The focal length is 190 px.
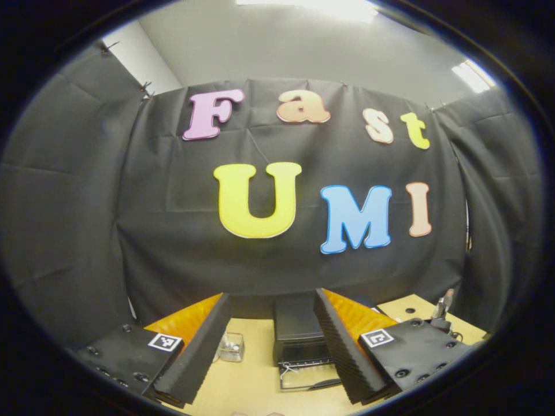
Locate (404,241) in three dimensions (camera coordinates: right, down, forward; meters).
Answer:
(0.638, 0.188, 0.755)

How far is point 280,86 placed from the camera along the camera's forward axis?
0.778 m

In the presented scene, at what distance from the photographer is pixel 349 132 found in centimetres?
78.1

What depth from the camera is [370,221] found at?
0.760 m

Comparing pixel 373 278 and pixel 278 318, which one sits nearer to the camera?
pixel 278 318

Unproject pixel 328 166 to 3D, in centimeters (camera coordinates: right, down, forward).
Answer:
(22.2, -20.7, 76.8)

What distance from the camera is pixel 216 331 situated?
0.093 m

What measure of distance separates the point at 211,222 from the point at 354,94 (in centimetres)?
106.8

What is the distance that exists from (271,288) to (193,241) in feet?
1.282

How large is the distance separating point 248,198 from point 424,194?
0.925m

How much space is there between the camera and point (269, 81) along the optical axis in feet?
2.560

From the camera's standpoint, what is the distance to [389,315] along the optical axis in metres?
0.592

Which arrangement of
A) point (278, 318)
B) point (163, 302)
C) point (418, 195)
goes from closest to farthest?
point (278, 318) < point (163, 302) < point (418, 195)

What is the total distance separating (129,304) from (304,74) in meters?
2.952

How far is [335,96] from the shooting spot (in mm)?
784

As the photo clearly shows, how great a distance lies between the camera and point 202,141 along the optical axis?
29.43 inches

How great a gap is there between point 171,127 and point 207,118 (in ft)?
0.637

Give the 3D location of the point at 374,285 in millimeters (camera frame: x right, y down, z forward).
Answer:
(472, 419, 729)

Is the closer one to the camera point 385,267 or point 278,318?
point 278,318

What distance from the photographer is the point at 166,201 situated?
2.290 feet

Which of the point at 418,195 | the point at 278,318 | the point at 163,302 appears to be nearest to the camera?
the point at 278,318

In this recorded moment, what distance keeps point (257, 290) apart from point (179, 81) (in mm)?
2901
